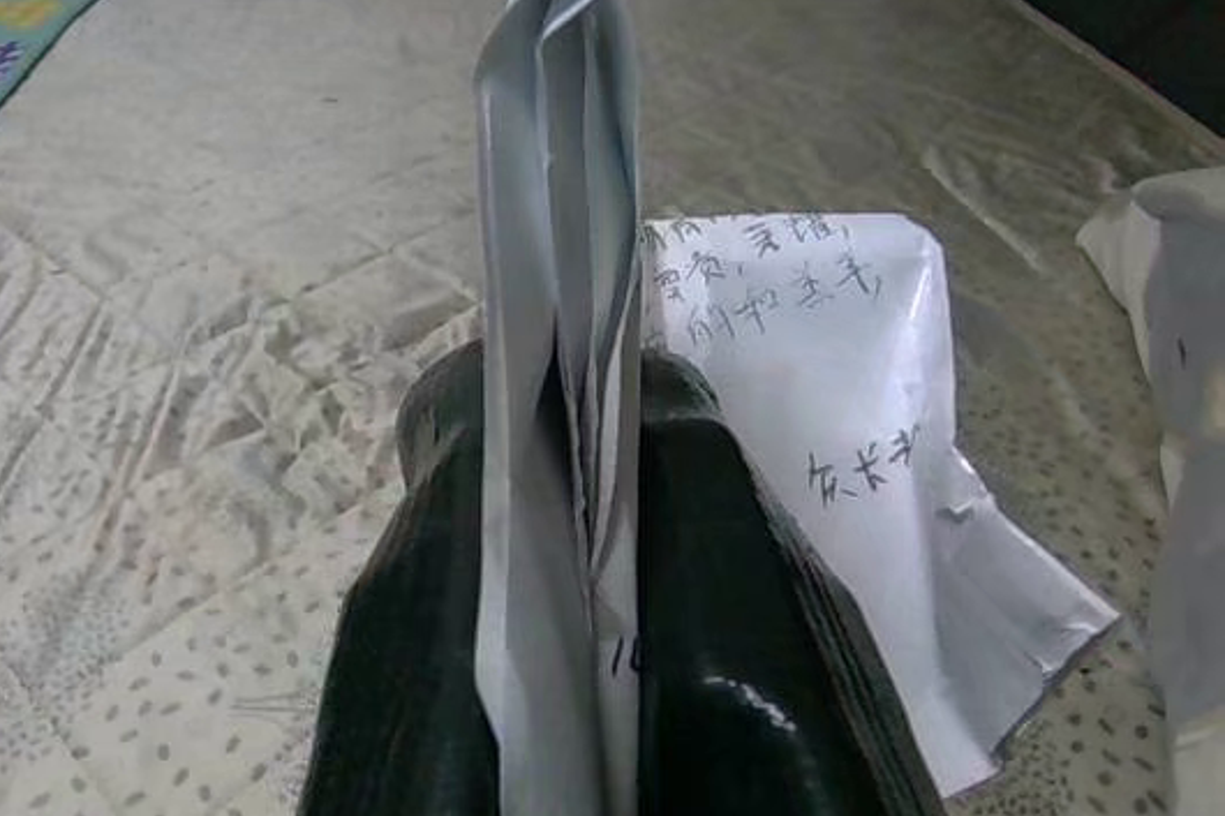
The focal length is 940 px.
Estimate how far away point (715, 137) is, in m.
0.937
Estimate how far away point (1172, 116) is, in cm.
100.9
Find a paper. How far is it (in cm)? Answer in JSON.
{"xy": [814, 317], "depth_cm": 12.3}
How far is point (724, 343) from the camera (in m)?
0.123
